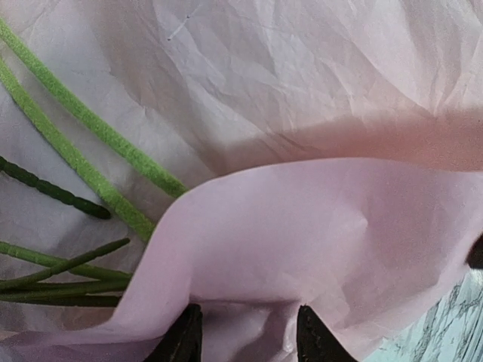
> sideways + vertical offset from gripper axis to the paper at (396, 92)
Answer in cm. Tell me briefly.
Approximately 9.9 cm right and 8.5 cm up.
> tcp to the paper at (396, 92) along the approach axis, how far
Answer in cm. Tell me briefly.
The paper at (396, 92) is 9.2 cm ahead.
